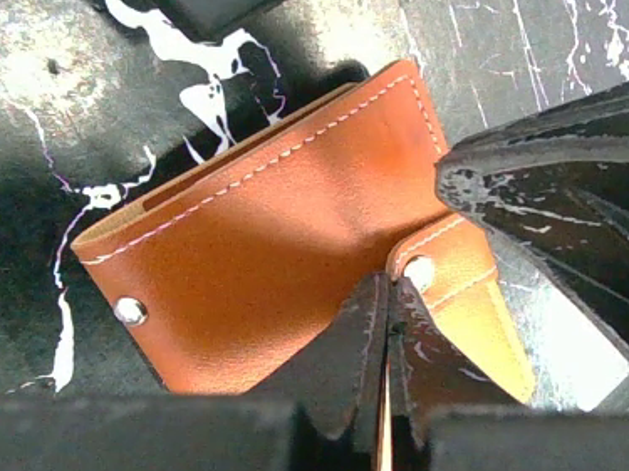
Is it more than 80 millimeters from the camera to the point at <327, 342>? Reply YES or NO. YES
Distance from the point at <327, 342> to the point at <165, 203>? It comes to 4.5 centimeters.
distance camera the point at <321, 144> Roughly 13.8 centimeters.
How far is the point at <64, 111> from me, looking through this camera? About 12.6 centimeters from the camera.
